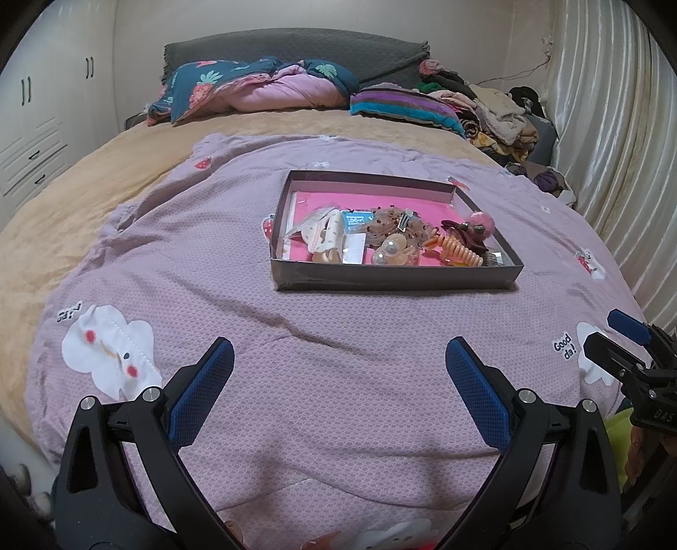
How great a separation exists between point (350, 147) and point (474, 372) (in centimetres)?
63.5

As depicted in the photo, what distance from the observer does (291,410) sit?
17.2 cm

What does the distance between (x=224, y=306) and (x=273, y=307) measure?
0.157ft

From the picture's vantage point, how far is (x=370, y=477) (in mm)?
136

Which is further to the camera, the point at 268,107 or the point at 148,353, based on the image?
the point at 268,107

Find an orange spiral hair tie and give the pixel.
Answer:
[459,250]

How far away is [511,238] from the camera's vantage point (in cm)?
38.1

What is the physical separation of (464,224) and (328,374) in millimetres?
253

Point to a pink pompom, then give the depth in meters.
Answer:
(480, 220), 0.294 meters

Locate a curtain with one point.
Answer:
(614,127)

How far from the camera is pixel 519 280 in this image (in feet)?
0.994

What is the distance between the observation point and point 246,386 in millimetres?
182

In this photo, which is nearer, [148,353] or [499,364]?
[148,353]

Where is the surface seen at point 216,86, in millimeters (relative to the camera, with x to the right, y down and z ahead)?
(-568, -855, 892)

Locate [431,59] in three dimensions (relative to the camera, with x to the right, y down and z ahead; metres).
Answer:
(0.782, -1.759, 1.545)

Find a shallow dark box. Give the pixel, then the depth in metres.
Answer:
[394, 281], 0.260 metres

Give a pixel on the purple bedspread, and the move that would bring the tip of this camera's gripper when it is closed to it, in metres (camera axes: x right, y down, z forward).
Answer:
(339, 339), offset (0.001, 0.025, 0.090)

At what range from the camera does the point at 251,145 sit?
54.7 cm

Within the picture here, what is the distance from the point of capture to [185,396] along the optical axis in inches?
2.54

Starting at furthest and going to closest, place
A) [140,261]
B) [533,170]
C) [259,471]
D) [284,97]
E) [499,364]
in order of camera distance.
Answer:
[533,170] > [284,97] > [140,261] > [499,364] > [259,471]

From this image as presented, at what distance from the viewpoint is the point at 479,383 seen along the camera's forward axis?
7.6 cm

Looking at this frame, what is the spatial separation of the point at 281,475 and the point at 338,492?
1.62 inches

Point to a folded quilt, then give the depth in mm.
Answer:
(262, 91), 1009 mm
